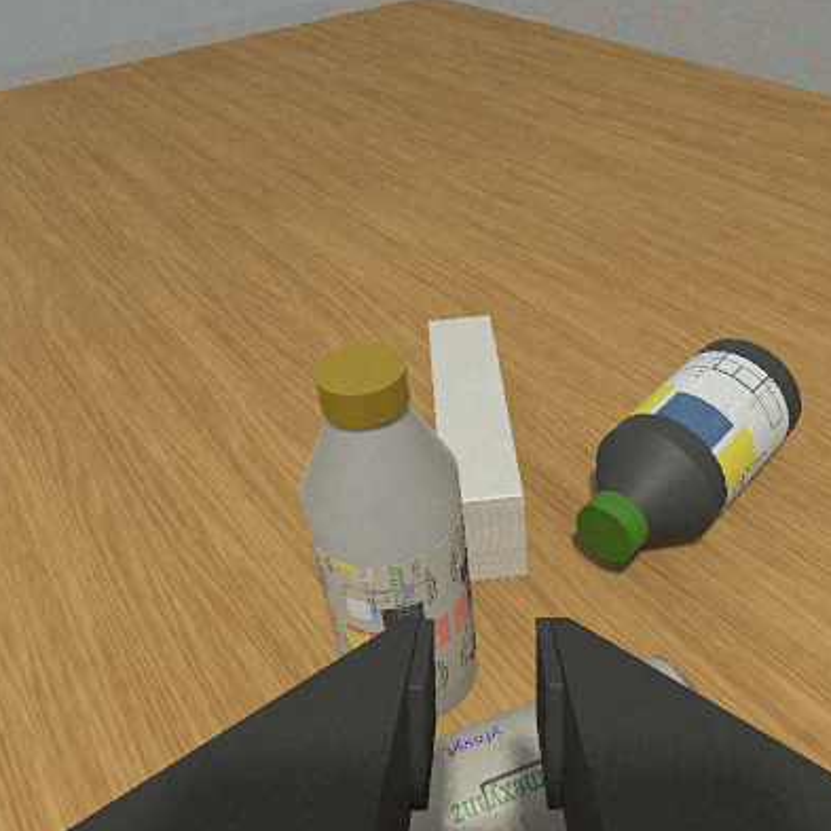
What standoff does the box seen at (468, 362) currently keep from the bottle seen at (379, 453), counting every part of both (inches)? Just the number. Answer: 0.7
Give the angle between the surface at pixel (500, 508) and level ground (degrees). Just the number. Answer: 89
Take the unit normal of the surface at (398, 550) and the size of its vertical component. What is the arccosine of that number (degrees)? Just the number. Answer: 90
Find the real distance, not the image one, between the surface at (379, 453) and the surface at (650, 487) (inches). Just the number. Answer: 5.9
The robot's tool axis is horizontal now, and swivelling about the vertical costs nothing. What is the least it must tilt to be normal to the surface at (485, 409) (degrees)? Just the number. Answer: 90
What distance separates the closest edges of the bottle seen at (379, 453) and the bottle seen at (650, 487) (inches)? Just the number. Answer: 2.5
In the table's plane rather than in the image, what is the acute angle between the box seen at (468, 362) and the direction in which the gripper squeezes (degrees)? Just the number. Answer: 85
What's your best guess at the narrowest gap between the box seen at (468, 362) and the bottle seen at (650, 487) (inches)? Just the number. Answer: 0.9
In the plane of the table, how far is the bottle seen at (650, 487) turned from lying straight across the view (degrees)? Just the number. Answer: 46
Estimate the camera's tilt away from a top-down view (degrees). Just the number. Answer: 53
